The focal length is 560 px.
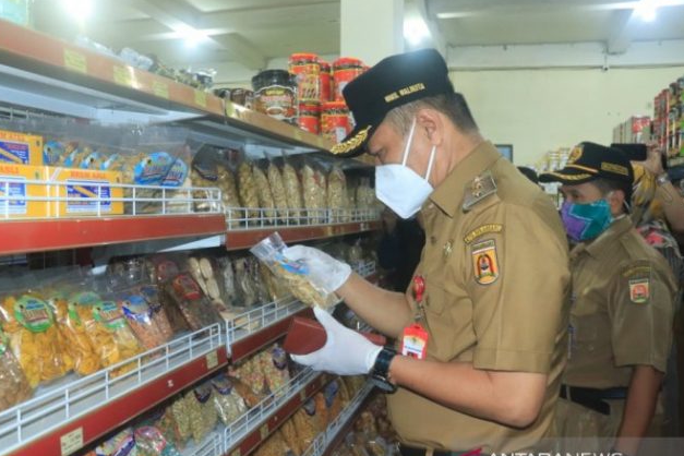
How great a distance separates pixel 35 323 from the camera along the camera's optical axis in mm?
1487

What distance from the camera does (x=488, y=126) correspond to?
966cm

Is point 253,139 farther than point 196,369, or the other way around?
point 253,139

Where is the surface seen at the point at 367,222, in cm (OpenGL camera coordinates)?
(17, 4, -373)

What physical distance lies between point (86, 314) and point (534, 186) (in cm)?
138

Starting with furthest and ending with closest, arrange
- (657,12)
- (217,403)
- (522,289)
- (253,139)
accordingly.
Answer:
(657,12) → (253,139) → (217,403) → (522,289)

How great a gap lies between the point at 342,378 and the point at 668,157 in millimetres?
3476

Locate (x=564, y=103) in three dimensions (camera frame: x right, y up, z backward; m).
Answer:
(3.70, 2.08, -9.35)

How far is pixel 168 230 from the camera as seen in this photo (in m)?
1.58

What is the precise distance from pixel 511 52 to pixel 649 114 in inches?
95.6

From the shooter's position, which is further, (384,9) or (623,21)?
(623,21)

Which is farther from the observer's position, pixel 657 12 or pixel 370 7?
pixel 657 12

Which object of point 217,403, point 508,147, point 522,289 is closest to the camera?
point 522,289

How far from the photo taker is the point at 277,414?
97.1 inches

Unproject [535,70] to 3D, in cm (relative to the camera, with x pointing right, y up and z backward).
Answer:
(325, 265, -944)

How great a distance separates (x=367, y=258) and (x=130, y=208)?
109 inches

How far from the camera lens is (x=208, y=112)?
1.83 meters

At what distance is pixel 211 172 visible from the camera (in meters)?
2.24

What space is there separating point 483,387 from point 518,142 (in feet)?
28.4

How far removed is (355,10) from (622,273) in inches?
109

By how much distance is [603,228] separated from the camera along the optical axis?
3.14 meters

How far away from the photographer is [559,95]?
9.36m

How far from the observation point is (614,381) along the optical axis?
9.92 ft
